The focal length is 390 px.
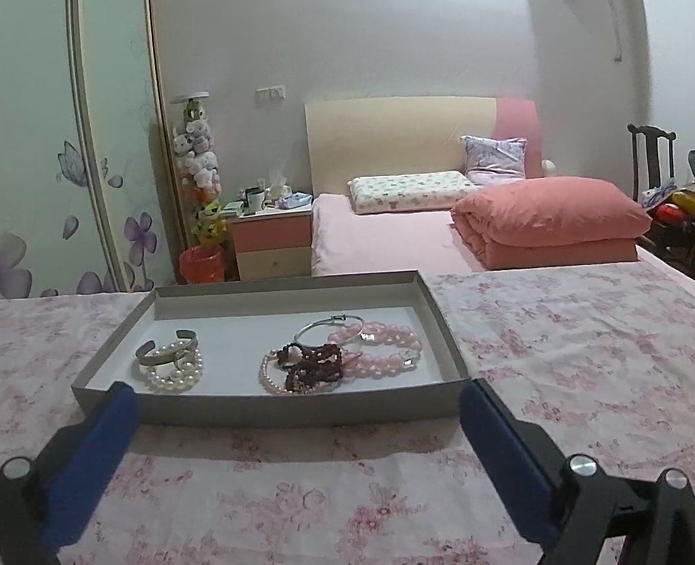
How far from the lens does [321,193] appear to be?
7.464ft

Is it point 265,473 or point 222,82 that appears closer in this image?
point 265,473

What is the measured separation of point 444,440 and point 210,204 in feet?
7.075

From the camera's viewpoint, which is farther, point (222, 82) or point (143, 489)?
point (222, 82)

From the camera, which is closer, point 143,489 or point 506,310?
point 143,489

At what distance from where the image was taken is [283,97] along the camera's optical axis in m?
2.115

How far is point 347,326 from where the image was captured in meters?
0.412

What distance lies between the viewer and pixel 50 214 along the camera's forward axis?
3.662 ft

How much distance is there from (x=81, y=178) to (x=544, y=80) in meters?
2.728

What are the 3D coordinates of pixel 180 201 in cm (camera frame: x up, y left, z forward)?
(50.8, 102.8, 222.7)

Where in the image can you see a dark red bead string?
[312,362]

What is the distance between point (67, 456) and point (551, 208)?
1381 mm

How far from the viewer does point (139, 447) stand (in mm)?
252

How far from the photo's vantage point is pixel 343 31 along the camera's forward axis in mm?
1980

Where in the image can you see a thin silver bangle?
[328,325]

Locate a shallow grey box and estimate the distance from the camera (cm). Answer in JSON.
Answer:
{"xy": [277, 411], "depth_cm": 26.9}

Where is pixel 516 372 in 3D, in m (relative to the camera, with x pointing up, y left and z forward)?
(-0.080, -0.153, 0.321)

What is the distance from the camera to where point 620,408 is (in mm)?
255

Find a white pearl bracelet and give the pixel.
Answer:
(175,376)

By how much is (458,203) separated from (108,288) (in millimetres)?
1583

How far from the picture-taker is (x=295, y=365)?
335mm
